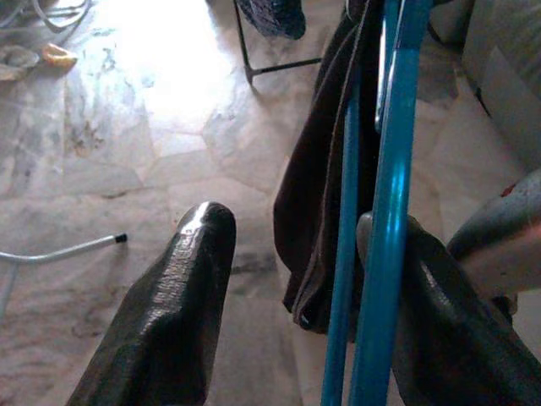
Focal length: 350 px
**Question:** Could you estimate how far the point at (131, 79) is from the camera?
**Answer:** 1332 mm

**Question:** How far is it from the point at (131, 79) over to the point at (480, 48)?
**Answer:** 1194 mm

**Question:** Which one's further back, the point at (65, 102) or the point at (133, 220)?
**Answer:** the point at (65, 102)

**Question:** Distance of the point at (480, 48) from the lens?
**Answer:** 959 mm

